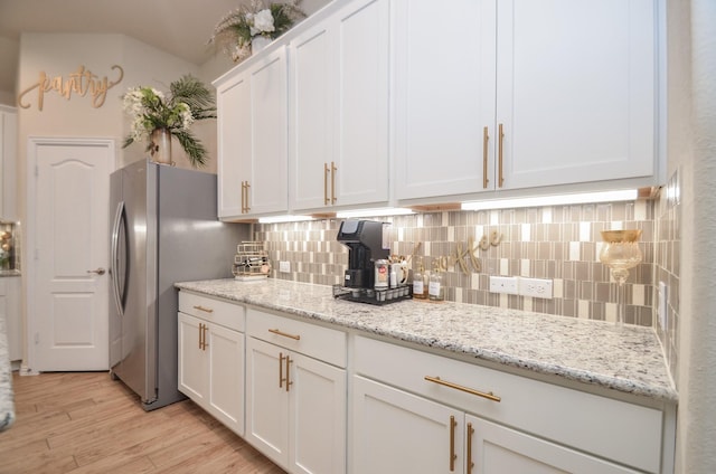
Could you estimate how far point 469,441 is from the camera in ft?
3.34

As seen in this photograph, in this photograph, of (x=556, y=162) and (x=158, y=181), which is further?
(x=158, y=181)

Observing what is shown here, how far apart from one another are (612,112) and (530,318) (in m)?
0.78

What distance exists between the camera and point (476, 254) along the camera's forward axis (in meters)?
1.64

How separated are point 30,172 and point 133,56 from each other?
144 cm

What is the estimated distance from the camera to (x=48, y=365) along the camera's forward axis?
125 inches

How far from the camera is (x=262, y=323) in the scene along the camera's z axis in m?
1.78

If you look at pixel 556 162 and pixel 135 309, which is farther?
pixel 135 309

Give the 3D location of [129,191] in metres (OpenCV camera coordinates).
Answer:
(-1.76, -0.35, 2.63)

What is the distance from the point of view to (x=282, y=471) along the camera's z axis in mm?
1823

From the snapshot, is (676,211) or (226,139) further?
(226,139)

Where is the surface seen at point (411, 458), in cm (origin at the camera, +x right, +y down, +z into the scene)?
(18, 76, 117)

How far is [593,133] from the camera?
111cm

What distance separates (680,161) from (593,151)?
16.3 inches

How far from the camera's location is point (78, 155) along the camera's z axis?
3213mm

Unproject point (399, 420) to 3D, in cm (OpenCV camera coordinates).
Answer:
(15, 64, 120)

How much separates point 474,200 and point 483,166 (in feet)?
0.47

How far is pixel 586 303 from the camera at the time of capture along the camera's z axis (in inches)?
52.7

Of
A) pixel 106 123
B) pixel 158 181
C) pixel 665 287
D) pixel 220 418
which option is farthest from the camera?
pixel 106 123

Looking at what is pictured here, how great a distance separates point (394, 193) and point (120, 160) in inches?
117

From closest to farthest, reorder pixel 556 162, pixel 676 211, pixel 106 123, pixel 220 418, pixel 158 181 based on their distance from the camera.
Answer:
pixel 676 211 → pixel 556 162 → pixel 220 418 → pixel 158 181 → pixel 106 123

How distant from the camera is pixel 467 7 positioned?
4.47 ft

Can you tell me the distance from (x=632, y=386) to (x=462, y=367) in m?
0.41
